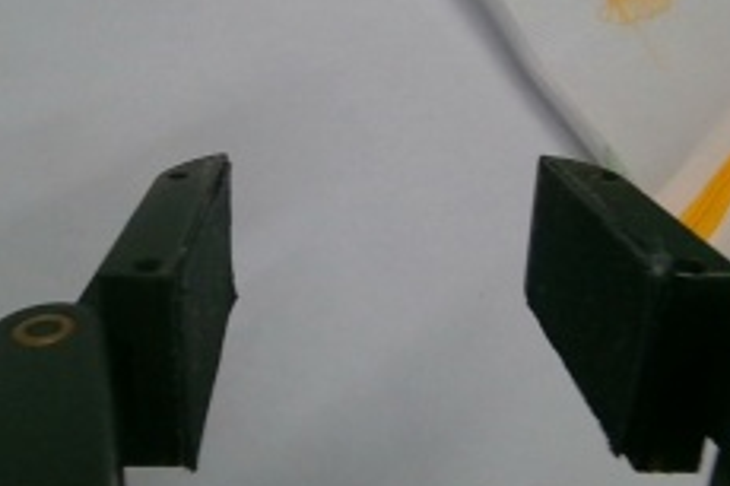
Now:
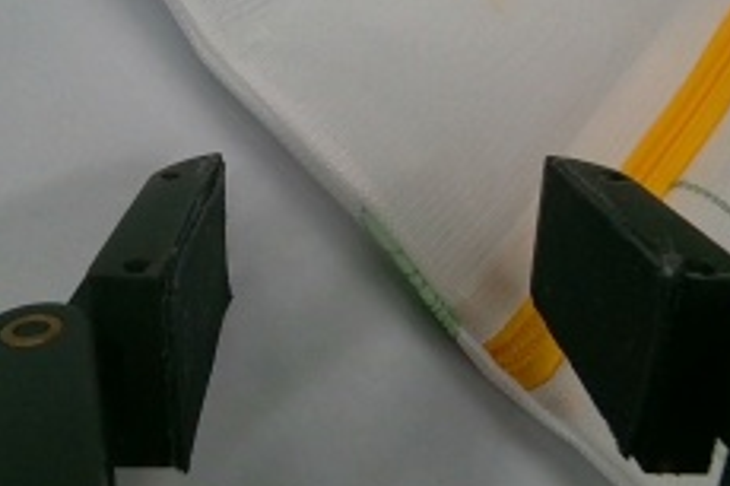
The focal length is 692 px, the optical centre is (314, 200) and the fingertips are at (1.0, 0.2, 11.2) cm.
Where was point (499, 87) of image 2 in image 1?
[660, 109]
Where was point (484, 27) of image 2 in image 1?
[651, 75]
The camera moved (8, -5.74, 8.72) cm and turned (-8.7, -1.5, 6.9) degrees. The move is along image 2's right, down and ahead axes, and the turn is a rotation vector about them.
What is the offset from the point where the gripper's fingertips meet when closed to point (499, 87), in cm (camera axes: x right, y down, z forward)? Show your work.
Match in image 1: (660, 109)
Lens distortion: small
Without the rotation = (660, 109) rotated by (8.7, 1.5, -6.9) degrees = (676, -48)
Disparity in x = 676 - 499 = 177 px
Pixels from centre = 676 - 314 = 362 px
Depth = (focal length × move right - pixels from centre × move ahead) / disparity = (692 × 8 - 362 × 8.72) / 177 = (5536 - 3156.64) / 177 = 2379.36 / 177 = 13.4 cm
Right of the camera = (x - centre x) × depth / focal length = (499 - 314) × 13.4 / 692 = 3.6 cm
Down from the camera = (y - centre y) × depth / focal length = (87 - 200) × 13.4 / 692 = -2.2 cm
Offset = (right, down, depth) - fingertips = (3.6, -2.2, 13.4) - (1.0, 0.2, 11.2) = (2.6, -2.4, 2.2) cm
Between the fingers? no
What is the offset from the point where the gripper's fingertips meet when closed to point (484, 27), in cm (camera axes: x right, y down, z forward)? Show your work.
Match in image 1: (651, 75)
Lens distortion: small
Without the rotation = (651, 75) rotated by (8.7, 1.5, -6.9) degrees = (665, -84)
Disparity in x = 665 - 484 = 181 px
Pixels from centre = 665 - 314 = 351 px
Depth = (focal length × move right - pixels from centre × move ahead) / disparity = (692 × 8 - 351 × 8.72) / 181 = (5536 - 3060.72) / 181 = 2475.28 / 181 = 13.7 cm
Right of the camera = (x - centre x) × depth / focal length = (484 - 314) × 13.7 / 692 = 3.4 cm
Down from the camera = (y - centre y) × depth / focal length = (27 - 200) × 13.7 / 692 = -3.4 cm
Offset = (right, down, depth) - fingertips = (3.4, -3.4, 13.7) - (1.0, 0.2, 11.2) = (2.4, -3.6, 2.5) cm
Between the fingers? no
